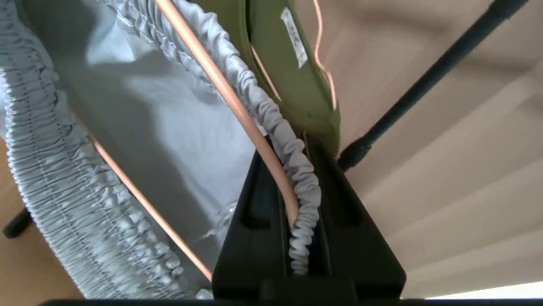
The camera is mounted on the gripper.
The camera sees pixel (397, 81) at a depth of 53.7 cm.
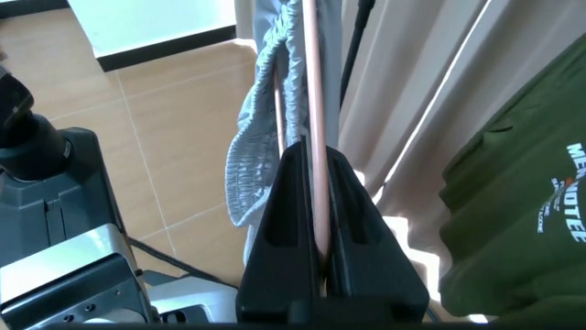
The camera sees pixel (525, 166) at a depth of 50.2 cm.
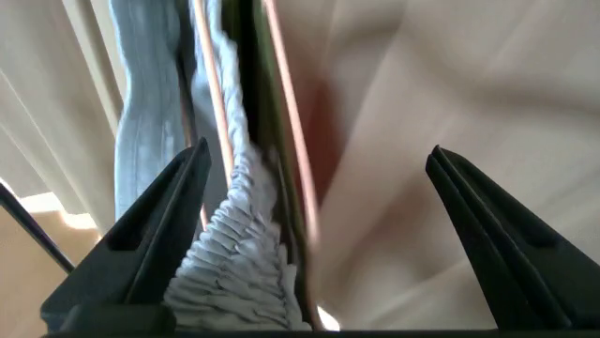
The camera sees pixel (61, 153) at a depth of 69.0 cm.
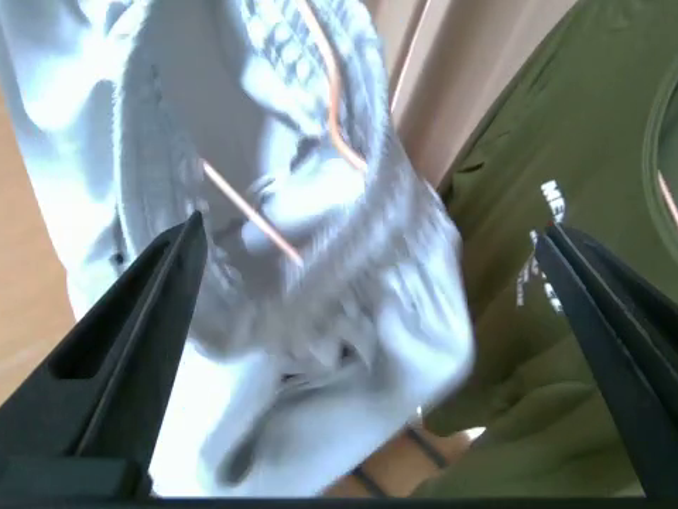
The camera sees pixel (551, 190) at a depth of 47.6 cm.
